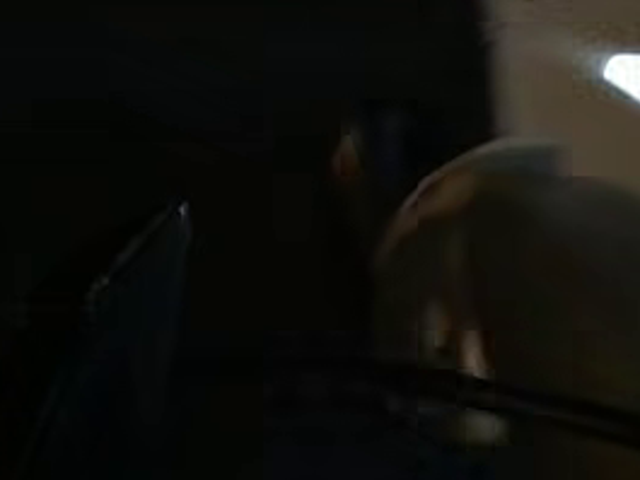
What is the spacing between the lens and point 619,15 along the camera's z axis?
2.065 feet

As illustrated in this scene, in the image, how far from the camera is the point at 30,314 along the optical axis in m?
0.090

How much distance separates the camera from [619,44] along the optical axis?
0.631 meters

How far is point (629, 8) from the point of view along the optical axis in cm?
62.9

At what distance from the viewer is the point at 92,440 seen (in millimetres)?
87

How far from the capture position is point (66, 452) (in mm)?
83

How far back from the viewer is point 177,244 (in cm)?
11.4

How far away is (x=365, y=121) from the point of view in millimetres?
604
